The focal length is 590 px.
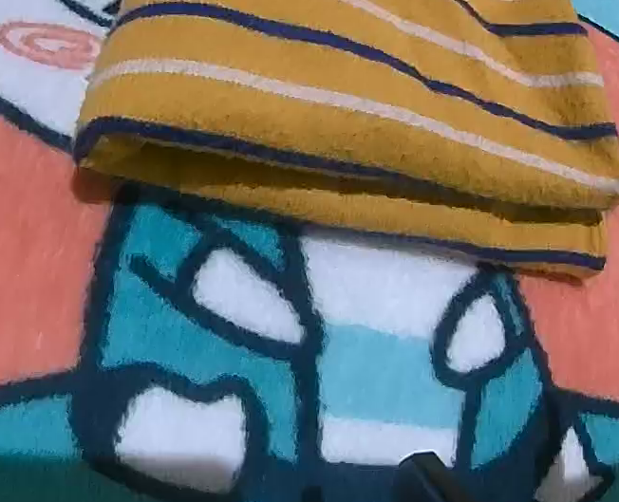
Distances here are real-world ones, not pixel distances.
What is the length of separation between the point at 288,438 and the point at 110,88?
0.114 metres

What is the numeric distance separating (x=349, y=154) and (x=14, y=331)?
113 mm

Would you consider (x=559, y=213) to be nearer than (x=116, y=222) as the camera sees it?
No

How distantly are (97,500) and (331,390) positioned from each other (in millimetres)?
78

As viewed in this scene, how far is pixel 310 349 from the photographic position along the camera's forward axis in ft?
0.602

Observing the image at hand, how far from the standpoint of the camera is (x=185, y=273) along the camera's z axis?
180 mm

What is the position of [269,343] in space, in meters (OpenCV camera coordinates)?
(-0.012, 0.028, 0.180)

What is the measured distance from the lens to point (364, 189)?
0.626 feet

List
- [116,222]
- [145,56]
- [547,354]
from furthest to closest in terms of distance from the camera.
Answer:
[547,354] → [116,222] → [145,56]

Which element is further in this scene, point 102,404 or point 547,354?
point 547,354

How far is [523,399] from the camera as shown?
0.205 m

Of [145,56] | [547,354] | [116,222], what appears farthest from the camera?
[547,354]

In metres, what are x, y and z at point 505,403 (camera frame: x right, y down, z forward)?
(0.074, 0.053, 0.201)

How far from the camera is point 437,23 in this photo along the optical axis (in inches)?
7.93

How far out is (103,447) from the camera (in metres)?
0.151

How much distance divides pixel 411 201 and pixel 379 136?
30 mm

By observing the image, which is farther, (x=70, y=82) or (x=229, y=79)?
(x=70, y=82)

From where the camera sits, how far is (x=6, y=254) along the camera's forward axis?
162 mm

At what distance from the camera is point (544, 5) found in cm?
21.6

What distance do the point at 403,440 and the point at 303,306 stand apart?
2.15 inches

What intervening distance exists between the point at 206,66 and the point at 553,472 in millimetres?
186

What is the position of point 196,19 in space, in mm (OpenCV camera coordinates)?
(-30, -68, 159)

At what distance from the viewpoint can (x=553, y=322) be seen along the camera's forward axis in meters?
0.224
